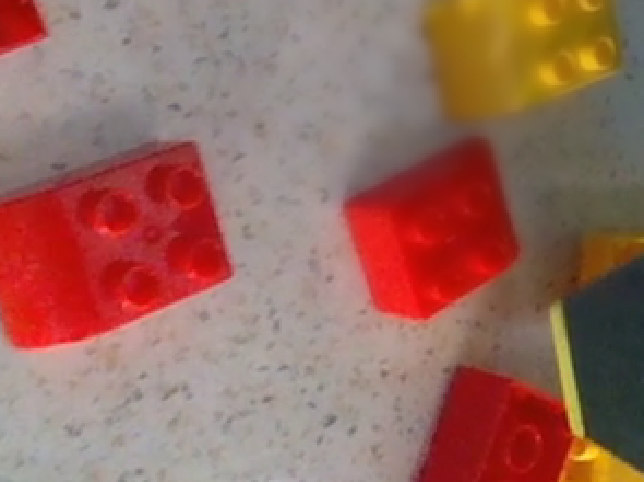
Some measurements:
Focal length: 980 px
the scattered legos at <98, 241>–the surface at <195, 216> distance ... 2.2 centimeters
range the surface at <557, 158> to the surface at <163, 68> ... 13.0 centimeters
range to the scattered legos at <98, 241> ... 19.5 centimeters
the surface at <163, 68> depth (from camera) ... 22.1 centimeters
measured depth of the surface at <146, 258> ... 20.1 centimeters
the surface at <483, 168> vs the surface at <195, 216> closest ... the surface at <195, 216>
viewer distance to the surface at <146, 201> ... 20.0 centimeters
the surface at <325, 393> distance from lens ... 25.4 centimeters
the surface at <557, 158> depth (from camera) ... 29.4 centimeters
